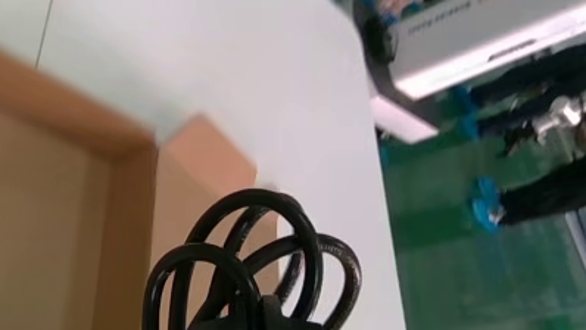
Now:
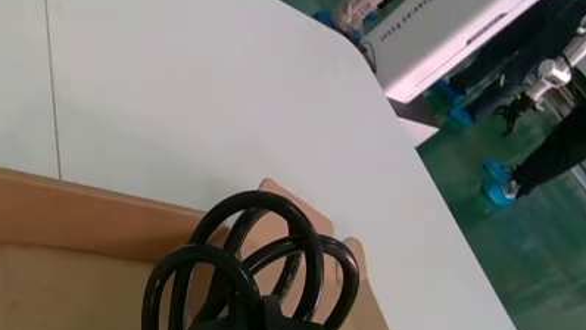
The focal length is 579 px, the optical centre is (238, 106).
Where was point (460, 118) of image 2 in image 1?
[468, 129]
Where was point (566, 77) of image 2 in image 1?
[575, 119]
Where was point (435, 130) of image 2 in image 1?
[433, 132]
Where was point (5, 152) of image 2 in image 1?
out of view
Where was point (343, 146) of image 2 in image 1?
[304, 113]
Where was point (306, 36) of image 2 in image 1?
[310, 7]
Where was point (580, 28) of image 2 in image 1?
out of view
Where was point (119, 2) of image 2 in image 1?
out of view
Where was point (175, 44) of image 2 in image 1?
out of view
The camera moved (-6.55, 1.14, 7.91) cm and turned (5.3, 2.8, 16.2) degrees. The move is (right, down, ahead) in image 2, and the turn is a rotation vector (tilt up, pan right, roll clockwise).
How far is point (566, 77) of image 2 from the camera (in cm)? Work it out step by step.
Match in image 1: (575, 119)
Lens distortion: small
Without the rotation = (575, 119) rotated by (-5.3, -2.8, -16.2) degrees = (536, 83)
Shift in x = 536 - 566 = -30 px
Pixels from centre = 536 - 238 = 298 px
Depth = (focal length × move right - pixels from centre × move ahead) / shift = (579 × (-6.55) - 298 × 7.91) / (-30) = (-3792.45 - 2357.18) / (-30) = -6149.63 / (-30) = 205.0 cm
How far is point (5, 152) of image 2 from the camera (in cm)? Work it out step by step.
Match in image 1: out of view, so can't triangulate
Estimated depth ≈ 35.6 cm
